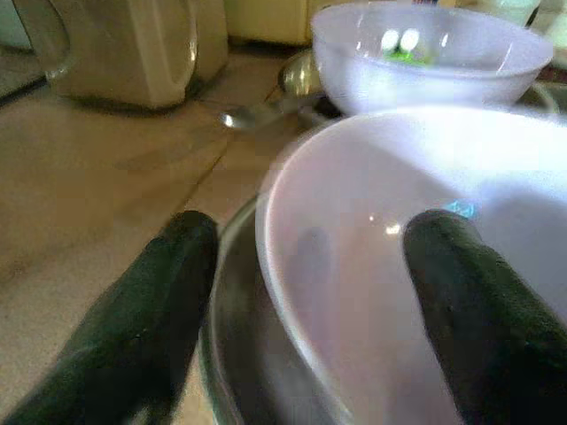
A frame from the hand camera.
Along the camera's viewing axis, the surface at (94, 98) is 25.3 centimeters out.
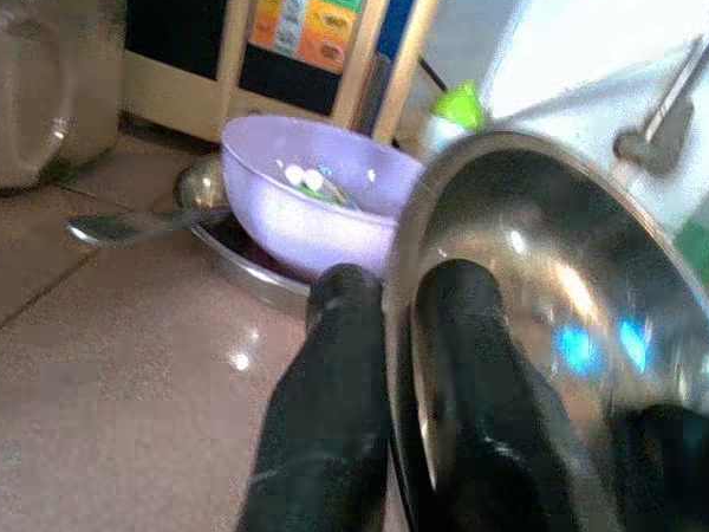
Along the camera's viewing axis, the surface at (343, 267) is 9.7 centimeters out.
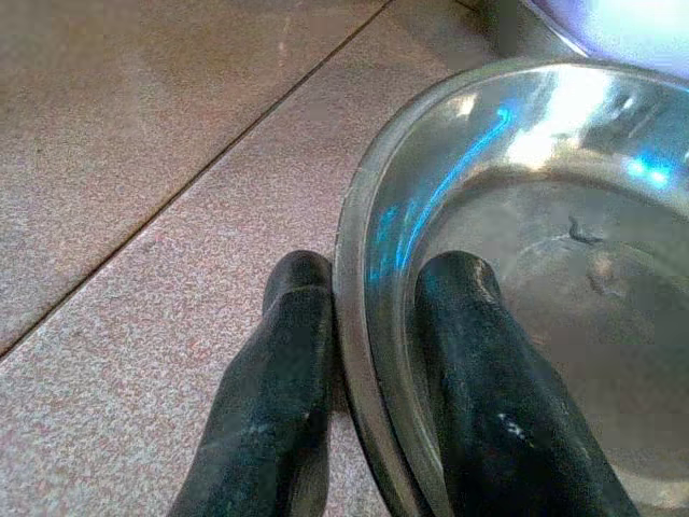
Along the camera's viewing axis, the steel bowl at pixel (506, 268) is 13.0 centimeters out.
